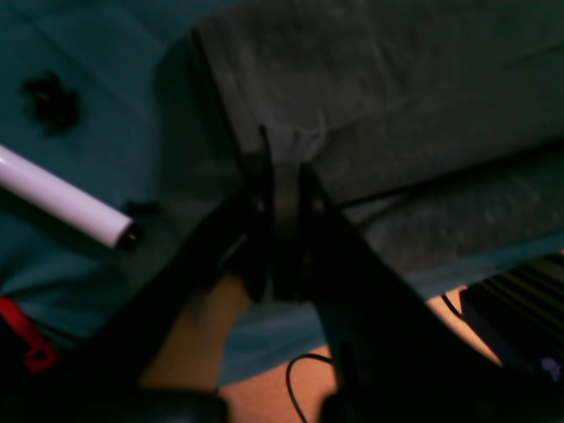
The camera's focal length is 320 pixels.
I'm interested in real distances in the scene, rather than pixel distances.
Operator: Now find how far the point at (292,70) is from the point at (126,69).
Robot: Roughly 8.1cm
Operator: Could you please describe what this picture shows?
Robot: A dark gripper reaches over a folded dark grey cloth lying on a teal covering, with a few small items around it.
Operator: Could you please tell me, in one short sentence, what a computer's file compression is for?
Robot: It makes files smaller so they take up less storage and are quicker to send.
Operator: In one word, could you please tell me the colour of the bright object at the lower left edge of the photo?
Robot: Red
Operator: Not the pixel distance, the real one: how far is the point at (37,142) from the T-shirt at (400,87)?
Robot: Roughly 18.3cm
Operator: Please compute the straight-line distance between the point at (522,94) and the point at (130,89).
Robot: Roughly 18.9cm
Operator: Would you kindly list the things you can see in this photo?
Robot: I can see a dark grey cloth, a teal covering, a pale stick-like object, a small black object, a red object, a thin black cable and a dark gripper.
